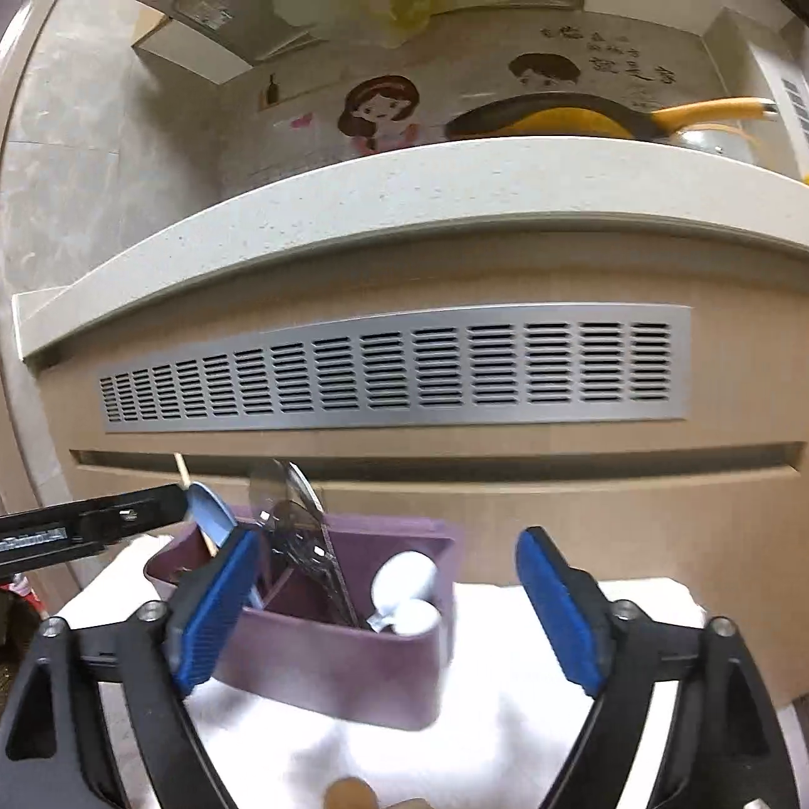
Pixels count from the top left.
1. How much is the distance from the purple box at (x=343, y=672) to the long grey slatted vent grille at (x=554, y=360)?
The estimated distance from the long grey slatted vent grille at (x=554, y=360) to the purple box at (x=343, y=672) is 22.1 centimetres.
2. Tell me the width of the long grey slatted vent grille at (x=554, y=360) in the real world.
The long grey slatted vent grille at (x=554, y=360) is roughly 7.7 centimetres across.
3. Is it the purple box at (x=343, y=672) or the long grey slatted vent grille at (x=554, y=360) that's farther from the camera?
Of the purple box at (x=343, y=672) and the long grey slatted vent grille at (x=554, y=360), the one farther from the camera is the long grey slatted vent grille.
